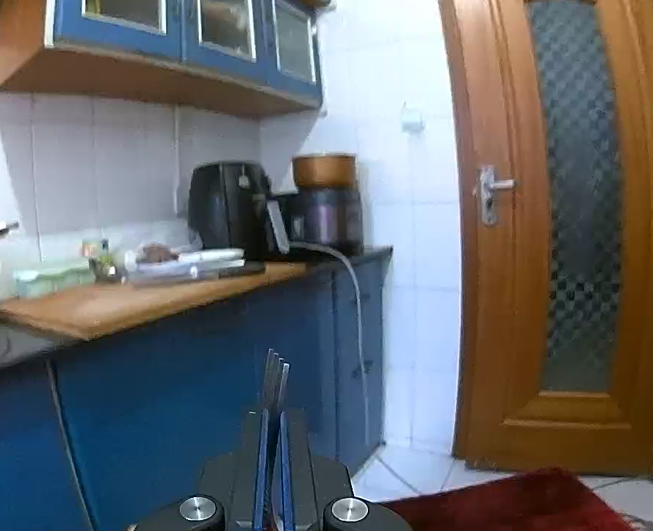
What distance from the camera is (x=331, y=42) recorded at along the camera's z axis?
5.232 feet

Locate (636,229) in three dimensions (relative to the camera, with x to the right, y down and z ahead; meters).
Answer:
(0.979, -0.132, 1.183)

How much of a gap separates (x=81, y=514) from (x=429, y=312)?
50.60 inches

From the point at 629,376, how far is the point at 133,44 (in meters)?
1.71

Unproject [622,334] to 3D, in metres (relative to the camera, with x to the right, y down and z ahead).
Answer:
(0.969, 0.198, 1.235)

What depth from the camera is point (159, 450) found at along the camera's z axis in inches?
28.19

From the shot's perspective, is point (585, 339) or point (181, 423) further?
point (585, 339)

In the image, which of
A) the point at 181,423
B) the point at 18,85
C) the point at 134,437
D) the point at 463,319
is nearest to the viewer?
the point at 134,437

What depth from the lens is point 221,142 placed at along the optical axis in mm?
1588

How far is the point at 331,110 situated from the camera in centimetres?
164.5

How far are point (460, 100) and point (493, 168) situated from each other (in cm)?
24.8

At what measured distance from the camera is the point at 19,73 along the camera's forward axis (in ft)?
2.55

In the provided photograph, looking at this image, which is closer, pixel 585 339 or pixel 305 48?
pixel 585 339

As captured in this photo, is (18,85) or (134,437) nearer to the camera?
(134,437)

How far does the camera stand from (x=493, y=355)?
140.0 cm

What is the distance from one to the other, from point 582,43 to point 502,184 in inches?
22.47

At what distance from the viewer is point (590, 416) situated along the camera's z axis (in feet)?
4.24

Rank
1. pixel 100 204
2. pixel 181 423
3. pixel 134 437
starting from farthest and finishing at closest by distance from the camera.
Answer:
pixel 100 204, pixel 181 423, pixel 134 437

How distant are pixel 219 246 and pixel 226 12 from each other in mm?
693

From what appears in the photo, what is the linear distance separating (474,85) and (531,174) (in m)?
0.33

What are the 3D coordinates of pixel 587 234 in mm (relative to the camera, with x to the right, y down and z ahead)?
(820, -108, 1255)

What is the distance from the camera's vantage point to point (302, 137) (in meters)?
1.72

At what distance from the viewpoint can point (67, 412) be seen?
0.56 metres
